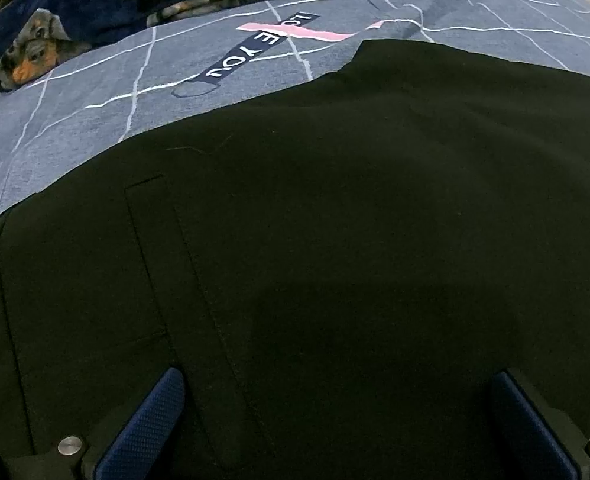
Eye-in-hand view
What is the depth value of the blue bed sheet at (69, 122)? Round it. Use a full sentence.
From where the picture was taken, the blue bed sheet at (69, 122) is about 23 centimeters away.
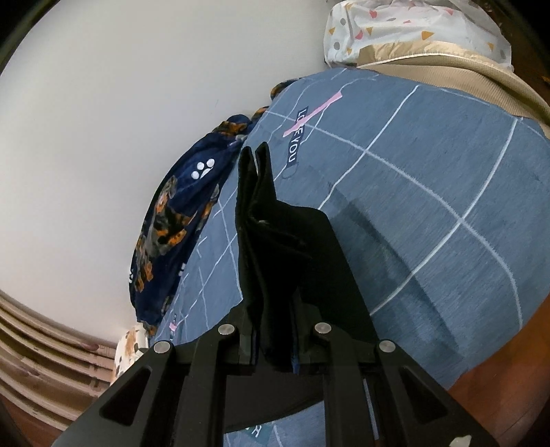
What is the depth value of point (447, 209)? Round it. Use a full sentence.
From where the picture was taken, point (447, 209) is about 12 centimeters away.
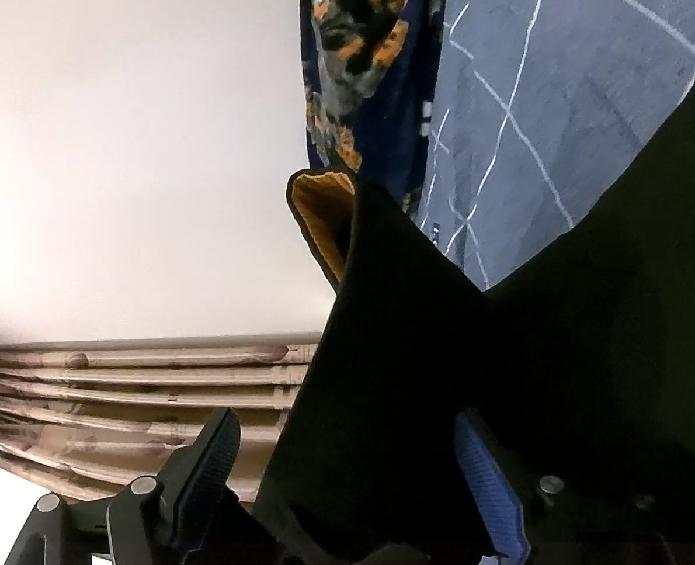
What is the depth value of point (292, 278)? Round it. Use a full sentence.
From where the picture was taken, point (292, 278) is about 103 centimeters away.
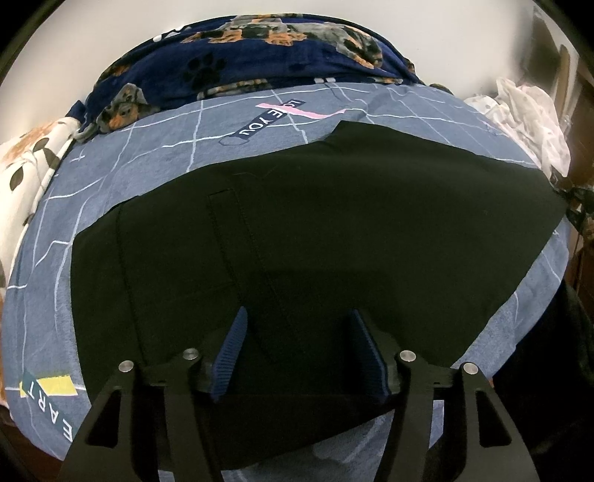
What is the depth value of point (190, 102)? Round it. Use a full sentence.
From where the picture was taken, point (190, 102) is about 30 centimeters away.
